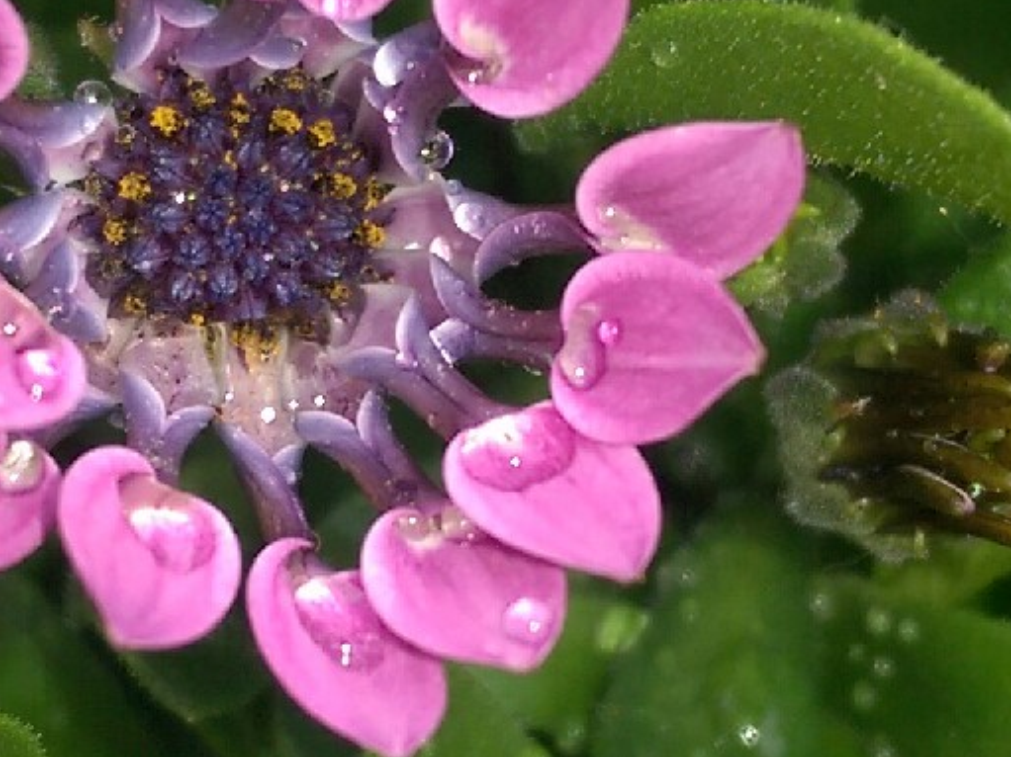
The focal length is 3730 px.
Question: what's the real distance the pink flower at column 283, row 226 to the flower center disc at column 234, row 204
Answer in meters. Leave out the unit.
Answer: 0.003

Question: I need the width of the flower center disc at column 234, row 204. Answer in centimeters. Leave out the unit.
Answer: 1.4

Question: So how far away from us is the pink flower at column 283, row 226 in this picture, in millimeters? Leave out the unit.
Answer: 184

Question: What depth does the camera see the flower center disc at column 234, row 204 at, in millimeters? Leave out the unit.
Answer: 184

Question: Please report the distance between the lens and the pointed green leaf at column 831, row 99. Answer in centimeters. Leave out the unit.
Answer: 16.9

